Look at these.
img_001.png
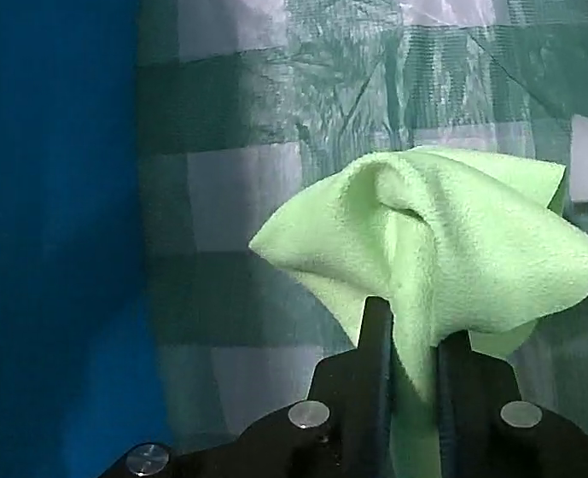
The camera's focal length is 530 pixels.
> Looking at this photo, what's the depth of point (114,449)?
~13.3 centimetres
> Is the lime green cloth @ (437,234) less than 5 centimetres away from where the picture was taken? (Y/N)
N
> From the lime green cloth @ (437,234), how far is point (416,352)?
~2.5 centimetres
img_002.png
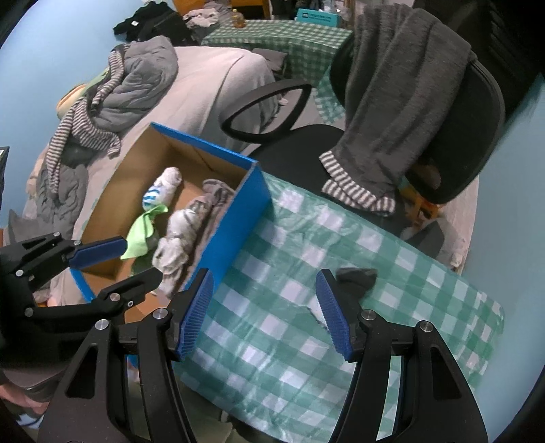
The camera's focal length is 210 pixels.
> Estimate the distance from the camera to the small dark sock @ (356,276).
~24.6 centimetres
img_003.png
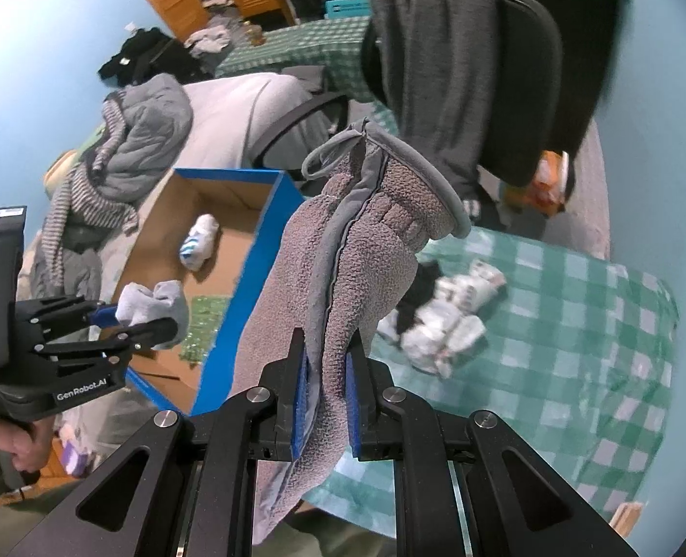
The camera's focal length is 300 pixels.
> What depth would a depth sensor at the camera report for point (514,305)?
~31.3 centimetres
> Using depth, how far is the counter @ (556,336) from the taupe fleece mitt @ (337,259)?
~31.1 centimetres
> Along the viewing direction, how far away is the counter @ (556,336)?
~28.3 centimetres
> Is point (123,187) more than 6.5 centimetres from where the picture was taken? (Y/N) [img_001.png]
Y
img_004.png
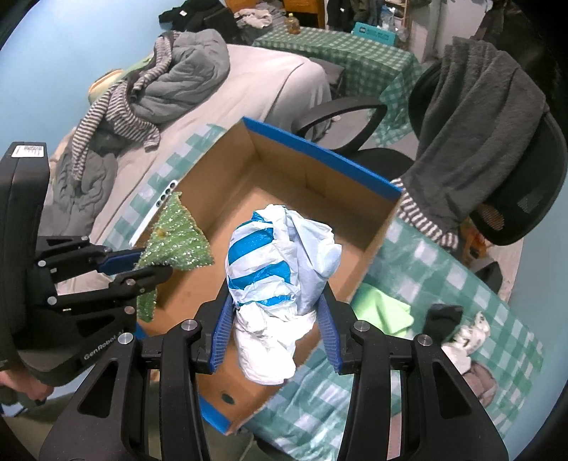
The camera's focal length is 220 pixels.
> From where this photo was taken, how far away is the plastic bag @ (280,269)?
~9.3 centimetres
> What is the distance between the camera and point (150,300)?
~16.4 centimetres
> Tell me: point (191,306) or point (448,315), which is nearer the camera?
point (448,315)
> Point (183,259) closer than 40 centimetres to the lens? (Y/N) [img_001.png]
Y
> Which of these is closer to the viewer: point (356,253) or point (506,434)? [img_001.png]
point (506,434)
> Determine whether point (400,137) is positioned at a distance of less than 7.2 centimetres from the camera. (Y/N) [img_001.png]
N
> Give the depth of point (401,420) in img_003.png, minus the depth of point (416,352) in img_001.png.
-3.2 centimetres
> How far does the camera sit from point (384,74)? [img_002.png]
~32.8 centimetres
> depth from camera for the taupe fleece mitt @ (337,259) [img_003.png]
~12.2 centimetres
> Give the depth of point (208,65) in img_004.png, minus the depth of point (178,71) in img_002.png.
-17.1 centimetres
